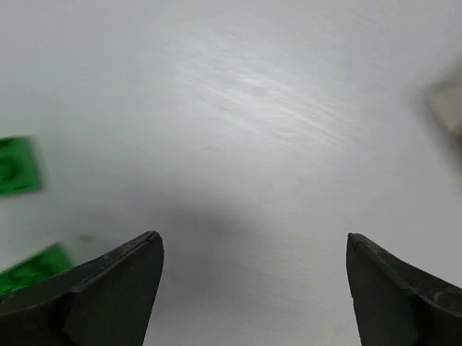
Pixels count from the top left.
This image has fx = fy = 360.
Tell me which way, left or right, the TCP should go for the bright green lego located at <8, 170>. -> Left.
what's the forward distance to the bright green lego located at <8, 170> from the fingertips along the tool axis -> About 6.3 cm.
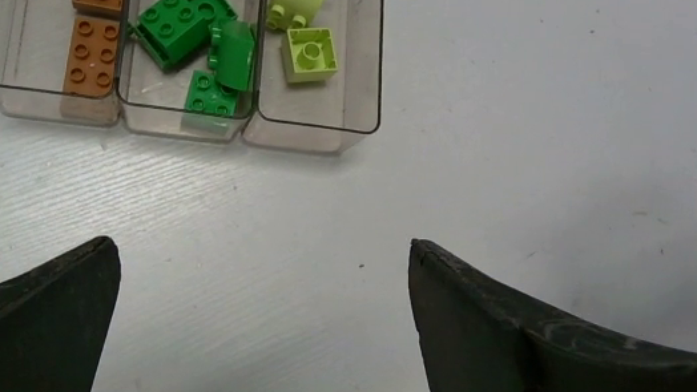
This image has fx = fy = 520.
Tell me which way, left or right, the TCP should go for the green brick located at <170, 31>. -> Left.
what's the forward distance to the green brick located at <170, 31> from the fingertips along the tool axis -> About 19.8 cm.
